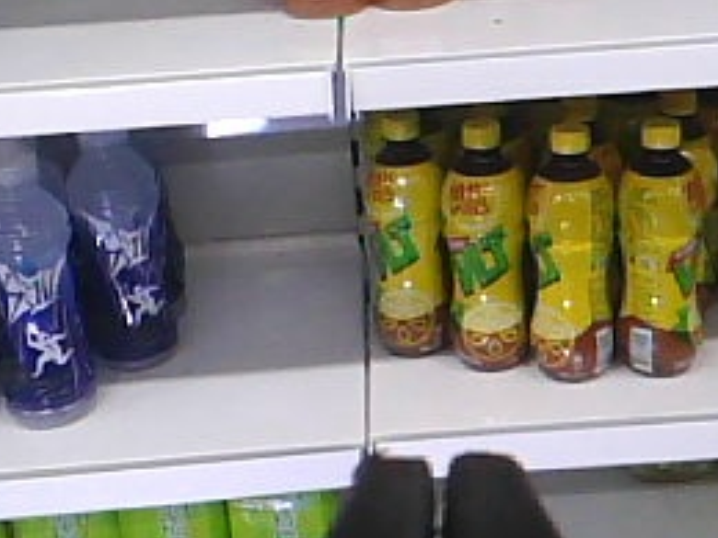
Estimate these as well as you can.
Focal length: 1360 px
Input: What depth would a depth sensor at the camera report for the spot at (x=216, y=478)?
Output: 103.1 cm.
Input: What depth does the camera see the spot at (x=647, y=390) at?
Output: 105.3 cm.
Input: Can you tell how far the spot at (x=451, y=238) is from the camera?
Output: 106.6 cm.
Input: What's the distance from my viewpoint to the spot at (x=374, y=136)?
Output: 107.4 cm.
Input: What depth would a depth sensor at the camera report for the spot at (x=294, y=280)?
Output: 127.0 cm.
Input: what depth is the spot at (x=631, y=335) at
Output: 105.6 cm.
